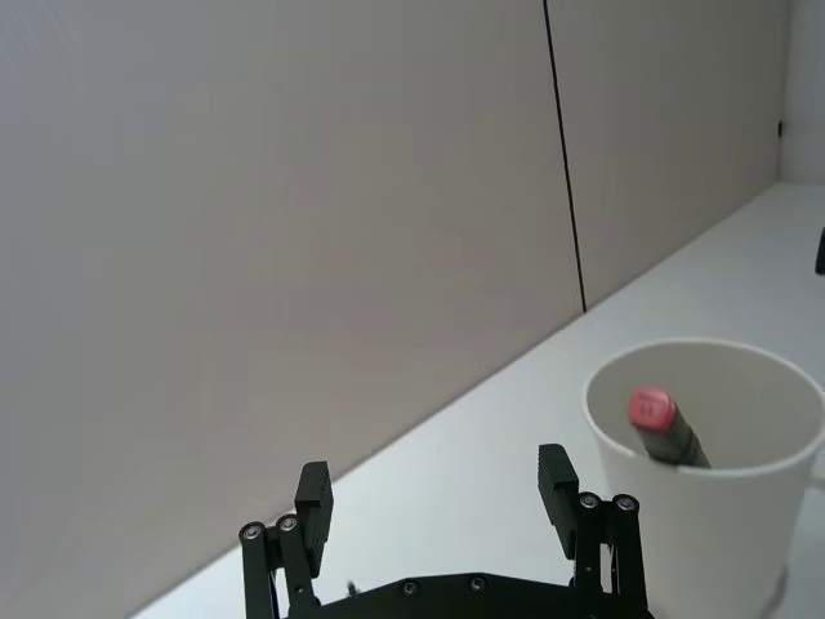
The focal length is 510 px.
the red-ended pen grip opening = 0.6 inches
